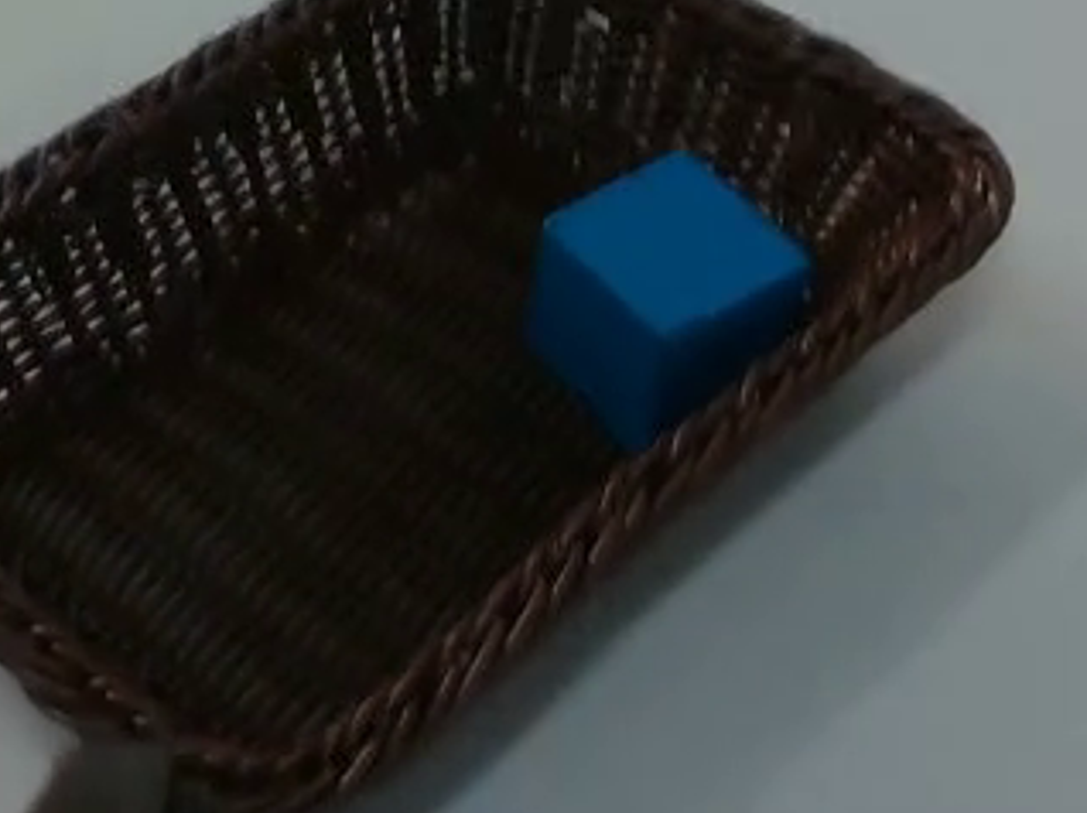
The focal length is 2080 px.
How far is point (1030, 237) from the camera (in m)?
0.624
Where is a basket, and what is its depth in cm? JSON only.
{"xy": [189, 404], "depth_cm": 56.7}
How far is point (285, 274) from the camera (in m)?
0.600
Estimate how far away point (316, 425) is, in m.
0.561
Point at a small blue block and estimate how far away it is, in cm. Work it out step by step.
Pixel: (668, 285)
Endpoints: (561, 374), (748, 203)
Apparent span = sqrt((748 - 561)**2 + (374 - 203)**2) = 253 px
True span ~ 6.6 cm
Depth = focal length * true span / apparent span = 2080 * 6.6 / 253 = 54.3 cm
